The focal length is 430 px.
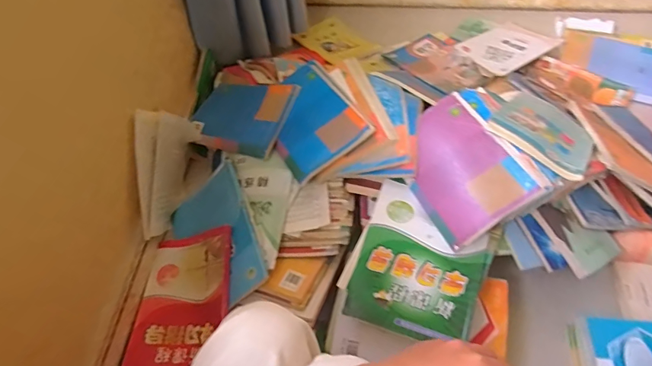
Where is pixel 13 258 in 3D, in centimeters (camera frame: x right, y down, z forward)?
(-43.6, 10.5, 60.6)

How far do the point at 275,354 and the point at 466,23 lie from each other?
122.9 centimetres

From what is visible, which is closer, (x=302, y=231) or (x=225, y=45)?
(x=302, y=231)

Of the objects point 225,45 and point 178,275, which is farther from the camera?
point 225,45

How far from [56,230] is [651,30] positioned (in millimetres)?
1682

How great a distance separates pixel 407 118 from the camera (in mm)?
861

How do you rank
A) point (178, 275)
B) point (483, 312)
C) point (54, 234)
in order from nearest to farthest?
point (54, 234), point (483, 312), point (178, 275)

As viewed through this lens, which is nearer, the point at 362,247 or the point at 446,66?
the point at 362,247

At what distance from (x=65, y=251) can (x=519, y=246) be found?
0.79 m

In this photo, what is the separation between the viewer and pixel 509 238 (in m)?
0.81

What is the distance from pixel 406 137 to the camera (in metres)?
0.84

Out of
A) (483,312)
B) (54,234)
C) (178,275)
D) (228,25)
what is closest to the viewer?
(54,234)

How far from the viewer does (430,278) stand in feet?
2.45

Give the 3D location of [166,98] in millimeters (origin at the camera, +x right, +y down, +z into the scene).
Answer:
(-374, -198, 1018)

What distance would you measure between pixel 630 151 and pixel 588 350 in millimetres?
459

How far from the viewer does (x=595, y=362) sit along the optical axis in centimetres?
72.8

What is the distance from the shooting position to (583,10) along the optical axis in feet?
4.51

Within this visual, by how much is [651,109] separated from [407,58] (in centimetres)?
63.6

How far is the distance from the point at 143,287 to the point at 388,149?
0.58 meters

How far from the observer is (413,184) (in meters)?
0.83

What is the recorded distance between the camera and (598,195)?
90.5cm

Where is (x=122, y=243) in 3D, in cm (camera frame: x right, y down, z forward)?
(-38.7, 11.6, 82.6)

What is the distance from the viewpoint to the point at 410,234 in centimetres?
78.6
